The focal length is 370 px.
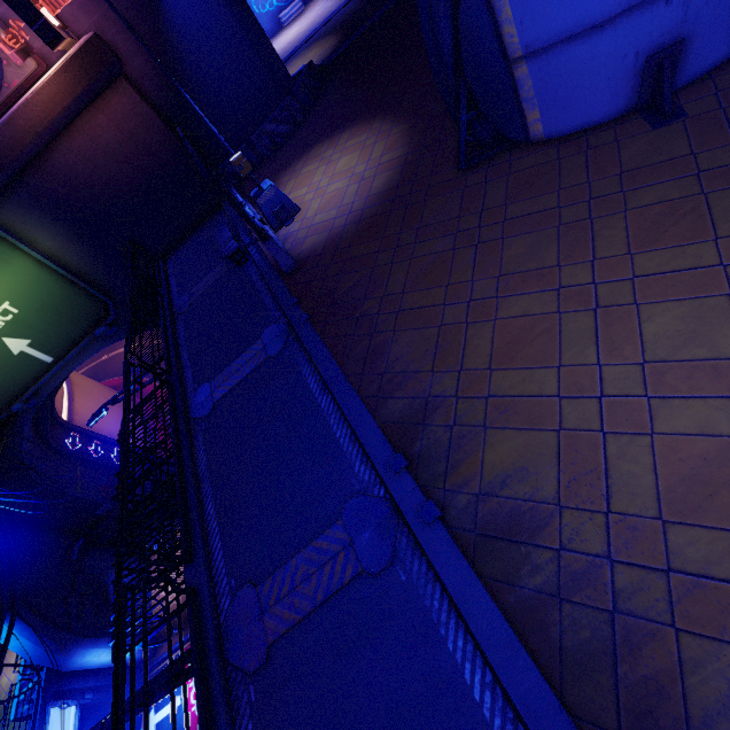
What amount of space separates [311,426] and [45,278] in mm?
13786

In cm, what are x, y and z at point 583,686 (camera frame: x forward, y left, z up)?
(327, -195, -286)

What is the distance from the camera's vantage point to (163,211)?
14.7 metres

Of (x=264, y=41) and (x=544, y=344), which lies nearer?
(x=544, y=344)

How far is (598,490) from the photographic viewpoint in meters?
3.94

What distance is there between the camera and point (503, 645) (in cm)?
365

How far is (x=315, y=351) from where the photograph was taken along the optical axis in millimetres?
7375

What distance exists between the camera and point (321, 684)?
4407 millimetres

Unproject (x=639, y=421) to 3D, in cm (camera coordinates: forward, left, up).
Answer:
(407, -305, -63)

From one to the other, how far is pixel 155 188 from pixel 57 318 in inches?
256

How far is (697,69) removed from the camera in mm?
5909

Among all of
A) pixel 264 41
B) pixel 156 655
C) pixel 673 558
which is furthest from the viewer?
pixel 156 655

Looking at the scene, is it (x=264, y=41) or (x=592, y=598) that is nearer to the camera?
(x=592, y=598)

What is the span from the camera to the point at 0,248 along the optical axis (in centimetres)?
1267

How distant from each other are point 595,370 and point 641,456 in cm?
113

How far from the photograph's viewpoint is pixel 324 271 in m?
8.77

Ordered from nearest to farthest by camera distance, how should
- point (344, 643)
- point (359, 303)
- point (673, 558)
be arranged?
point (673, 558) < point (344, 643) < point (359, 303)

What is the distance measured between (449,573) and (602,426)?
244cm

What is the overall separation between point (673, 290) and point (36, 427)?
89.2 feet

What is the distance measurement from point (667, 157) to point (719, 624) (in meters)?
6.17

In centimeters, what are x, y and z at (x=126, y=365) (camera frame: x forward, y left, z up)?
(848, 550, -1)

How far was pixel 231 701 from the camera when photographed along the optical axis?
15.9ft

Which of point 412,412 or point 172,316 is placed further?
point 172,316
